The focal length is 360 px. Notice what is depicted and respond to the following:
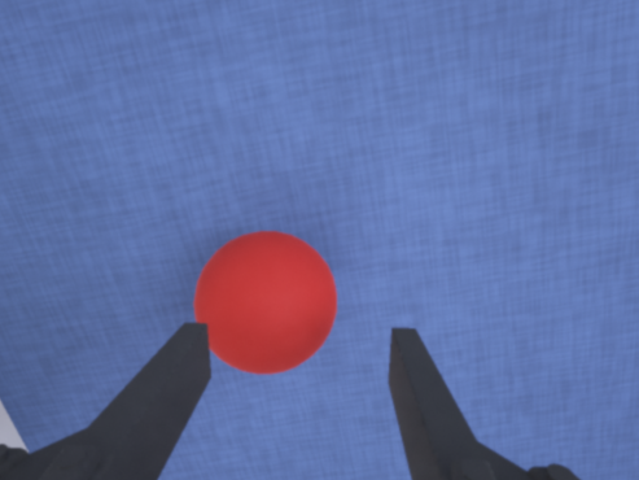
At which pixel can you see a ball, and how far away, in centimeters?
(266,302), 14.1 centimeters

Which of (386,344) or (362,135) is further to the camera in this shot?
(386,344)

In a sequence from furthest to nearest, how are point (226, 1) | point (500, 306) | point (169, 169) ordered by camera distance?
1. point (500, 306)
2. point (169, 169)
3. point (226, 1)

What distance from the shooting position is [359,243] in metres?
0.200

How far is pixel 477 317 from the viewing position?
213 mm

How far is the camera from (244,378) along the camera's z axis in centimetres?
22.5

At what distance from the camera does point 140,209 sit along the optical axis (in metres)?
0.195

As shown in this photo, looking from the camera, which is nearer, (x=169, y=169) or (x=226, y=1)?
(x=226, y=1)

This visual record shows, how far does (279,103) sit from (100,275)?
139 mm

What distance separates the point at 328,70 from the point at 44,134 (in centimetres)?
14.7

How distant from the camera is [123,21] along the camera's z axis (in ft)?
0.557

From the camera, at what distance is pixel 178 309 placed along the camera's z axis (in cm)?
21.2

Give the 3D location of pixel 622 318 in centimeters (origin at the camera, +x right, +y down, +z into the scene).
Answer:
(17.8, 4.6, 21.3)

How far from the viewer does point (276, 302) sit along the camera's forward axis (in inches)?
5.56

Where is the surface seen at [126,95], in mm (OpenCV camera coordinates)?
(-95, -71, 179)

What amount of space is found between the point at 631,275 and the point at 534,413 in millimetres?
103

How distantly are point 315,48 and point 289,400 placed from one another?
0.662 ft

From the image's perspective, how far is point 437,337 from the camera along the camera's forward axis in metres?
0.217
